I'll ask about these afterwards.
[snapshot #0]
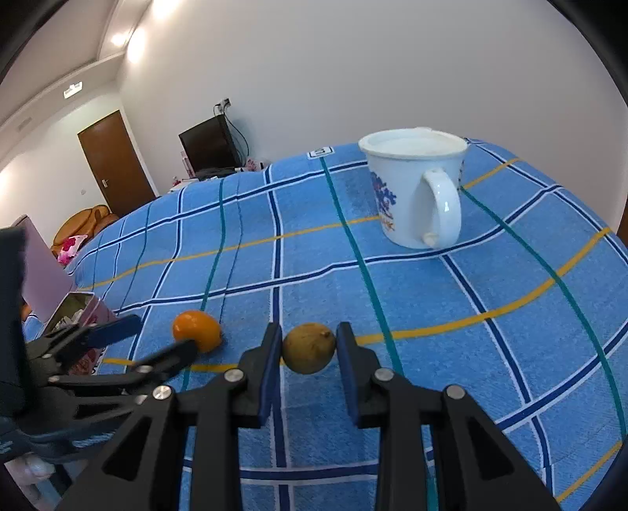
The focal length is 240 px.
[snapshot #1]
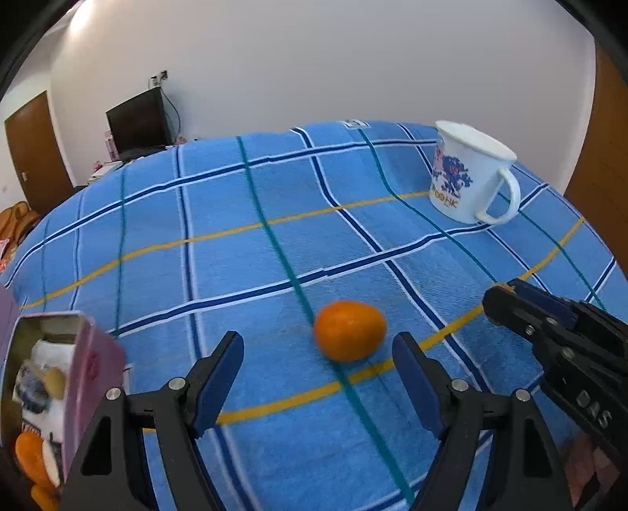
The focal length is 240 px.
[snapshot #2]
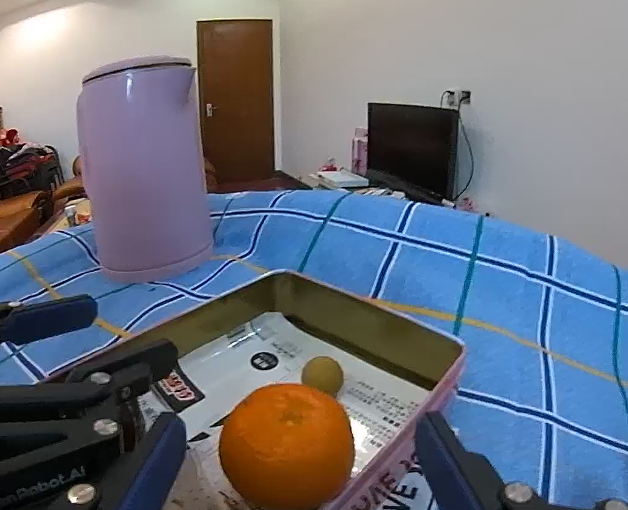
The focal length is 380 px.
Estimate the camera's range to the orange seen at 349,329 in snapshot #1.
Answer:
About 122 millimetres
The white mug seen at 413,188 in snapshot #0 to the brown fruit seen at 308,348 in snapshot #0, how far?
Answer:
About 140 millimetres
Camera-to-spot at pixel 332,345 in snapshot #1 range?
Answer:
About 124 millimetres
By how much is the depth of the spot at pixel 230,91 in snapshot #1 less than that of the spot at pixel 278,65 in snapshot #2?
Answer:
3132 millimetres
